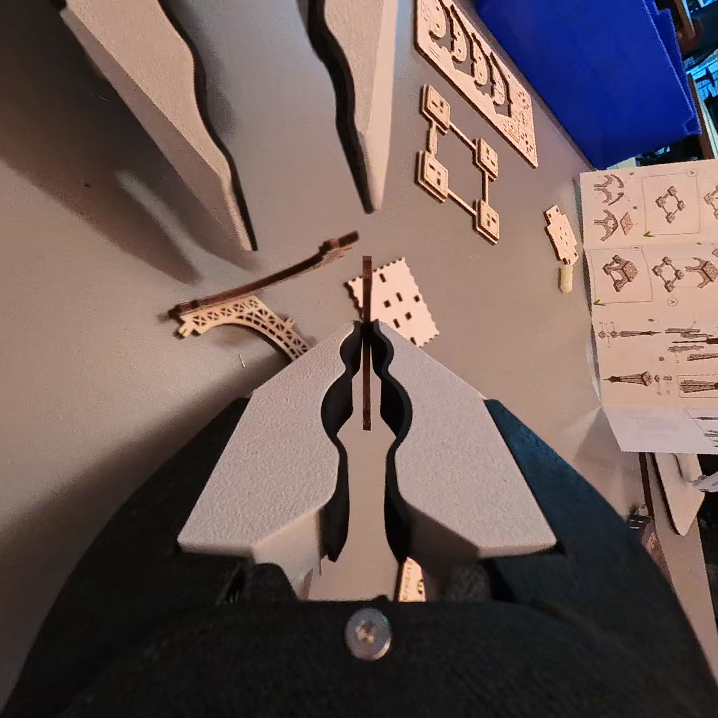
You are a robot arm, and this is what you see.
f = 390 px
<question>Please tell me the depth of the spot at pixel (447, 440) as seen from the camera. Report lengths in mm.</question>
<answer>around 83 mm</answer>
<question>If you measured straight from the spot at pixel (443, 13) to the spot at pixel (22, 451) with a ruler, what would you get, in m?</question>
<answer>around 0.387 m</answer>
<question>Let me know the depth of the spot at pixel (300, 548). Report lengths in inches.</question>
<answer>around 2.7 in</answer>
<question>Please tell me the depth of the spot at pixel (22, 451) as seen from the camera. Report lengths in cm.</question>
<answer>around 10.3 cm</answer>
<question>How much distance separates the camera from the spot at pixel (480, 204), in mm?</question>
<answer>around 274 mm</answer>
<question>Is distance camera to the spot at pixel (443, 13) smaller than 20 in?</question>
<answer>yes</answer>
